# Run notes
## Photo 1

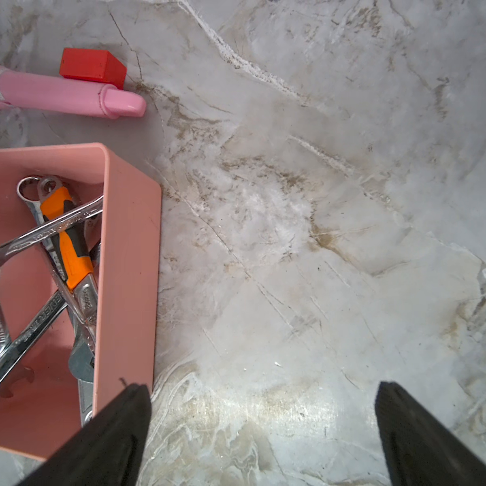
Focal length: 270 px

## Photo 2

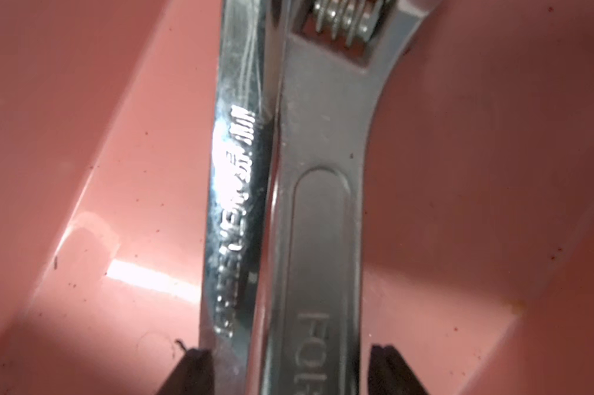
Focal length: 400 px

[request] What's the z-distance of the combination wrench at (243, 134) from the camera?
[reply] 8.5 cm
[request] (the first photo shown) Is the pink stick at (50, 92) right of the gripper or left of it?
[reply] left
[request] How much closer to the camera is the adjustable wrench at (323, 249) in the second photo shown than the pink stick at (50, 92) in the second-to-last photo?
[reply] 20.1 cm
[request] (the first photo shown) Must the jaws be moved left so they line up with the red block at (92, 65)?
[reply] yes
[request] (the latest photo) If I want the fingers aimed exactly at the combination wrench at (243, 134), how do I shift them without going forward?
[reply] 1.1 cm to the left / 5.1 cm up
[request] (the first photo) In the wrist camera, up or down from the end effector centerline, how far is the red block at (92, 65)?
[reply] 11.4 cm up
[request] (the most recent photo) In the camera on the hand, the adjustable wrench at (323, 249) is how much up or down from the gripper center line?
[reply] 2.9 cm up
